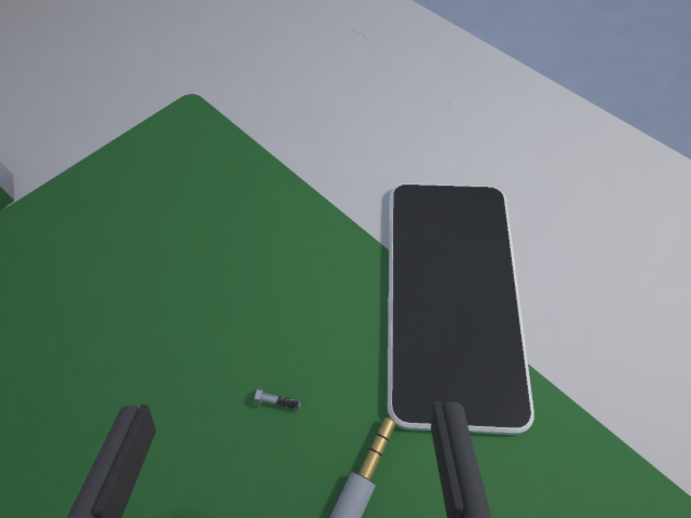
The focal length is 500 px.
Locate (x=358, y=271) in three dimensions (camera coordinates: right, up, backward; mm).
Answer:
(8, -7, -290)

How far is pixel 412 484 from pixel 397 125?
0.227m

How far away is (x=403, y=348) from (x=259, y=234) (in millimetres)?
112

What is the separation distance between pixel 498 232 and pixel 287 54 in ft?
0.704

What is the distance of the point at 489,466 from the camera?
23.8 centimetres

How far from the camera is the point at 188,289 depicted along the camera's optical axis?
0.940ft

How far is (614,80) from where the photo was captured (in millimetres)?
1413

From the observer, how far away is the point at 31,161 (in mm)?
335

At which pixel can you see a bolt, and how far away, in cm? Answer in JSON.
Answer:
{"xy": [274, 399], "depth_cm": 24.9}

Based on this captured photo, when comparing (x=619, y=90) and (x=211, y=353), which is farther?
(x=619, y=90)

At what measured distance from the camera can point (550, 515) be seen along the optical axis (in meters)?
0.228

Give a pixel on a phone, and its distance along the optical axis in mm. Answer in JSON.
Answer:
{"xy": [455, 310], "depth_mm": 269}

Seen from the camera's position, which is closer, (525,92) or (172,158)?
(172,158)

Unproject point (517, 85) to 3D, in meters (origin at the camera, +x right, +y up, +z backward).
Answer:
(0.125, 0.126, -0.363)

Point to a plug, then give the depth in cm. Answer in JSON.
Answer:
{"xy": [362, 484], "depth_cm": 22.4}

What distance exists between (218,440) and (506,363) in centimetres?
14.9

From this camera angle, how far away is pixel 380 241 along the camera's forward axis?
0.987ft

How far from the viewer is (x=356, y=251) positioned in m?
0.297

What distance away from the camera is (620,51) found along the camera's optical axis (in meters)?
1.471
